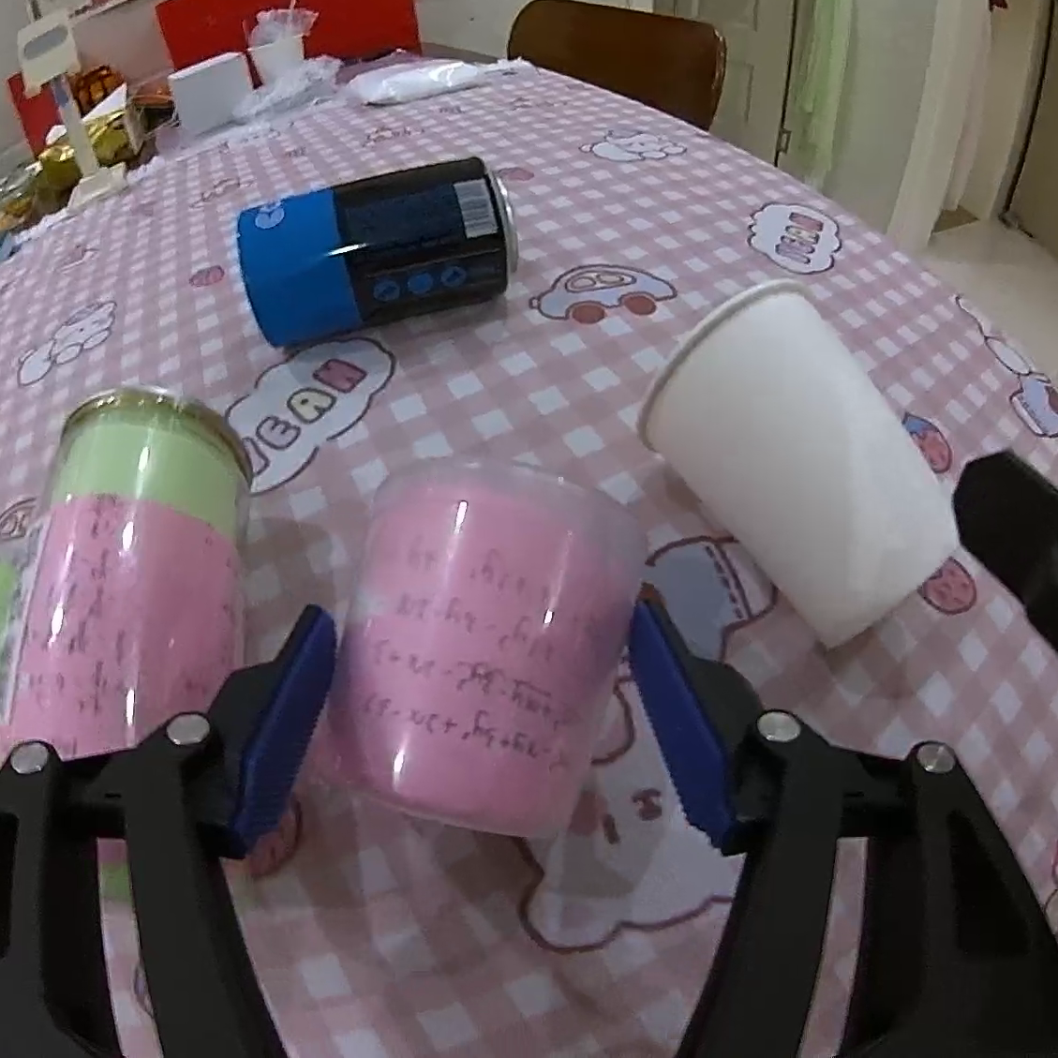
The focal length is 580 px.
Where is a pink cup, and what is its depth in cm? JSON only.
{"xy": [486, 624], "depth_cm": 10.4}
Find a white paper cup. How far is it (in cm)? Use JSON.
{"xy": [763, 409], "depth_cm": 13.3}
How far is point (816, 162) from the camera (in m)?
1.61
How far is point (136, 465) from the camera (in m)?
0.13
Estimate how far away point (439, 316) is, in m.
0.26
